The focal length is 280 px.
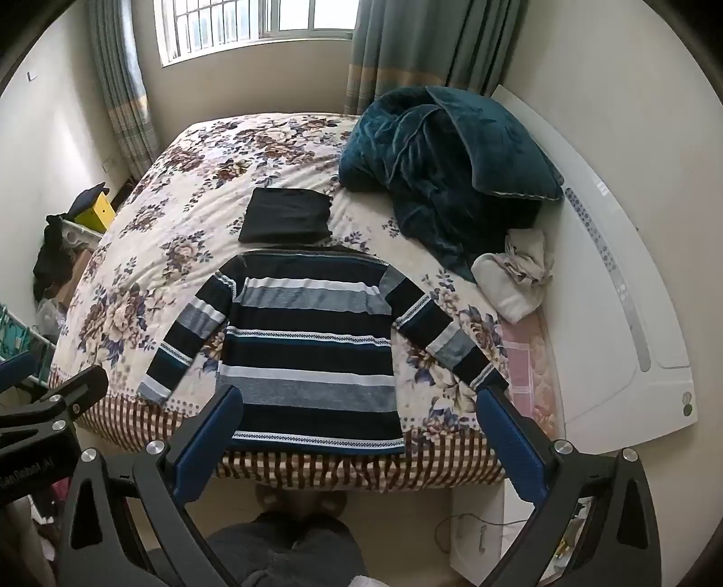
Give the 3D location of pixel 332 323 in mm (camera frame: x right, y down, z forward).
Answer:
(-74, 40, 754)

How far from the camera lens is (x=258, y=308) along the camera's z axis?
749 mm

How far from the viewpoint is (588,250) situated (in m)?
0.679

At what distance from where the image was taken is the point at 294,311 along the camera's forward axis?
758mm

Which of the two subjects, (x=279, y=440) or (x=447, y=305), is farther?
(x=447, y=305)

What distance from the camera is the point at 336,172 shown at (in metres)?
1.087

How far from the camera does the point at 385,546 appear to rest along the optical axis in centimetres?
83.8

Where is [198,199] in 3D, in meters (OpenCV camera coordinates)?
(-0.675, -0.455, 0.964)

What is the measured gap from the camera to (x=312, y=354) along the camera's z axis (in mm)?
702

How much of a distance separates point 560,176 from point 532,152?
0.159 metres

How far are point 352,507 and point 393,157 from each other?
4.496ft

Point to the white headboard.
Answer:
(623, 289)

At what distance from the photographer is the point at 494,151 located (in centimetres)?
75.9

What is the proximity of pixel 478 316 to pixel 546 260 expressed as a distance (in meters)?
0.360

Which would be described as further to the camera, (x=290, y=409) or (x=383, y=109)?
(x=383, y=109)

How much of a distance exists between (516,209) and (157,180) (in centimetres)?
168.0

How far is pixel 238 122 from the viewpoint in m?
1.292
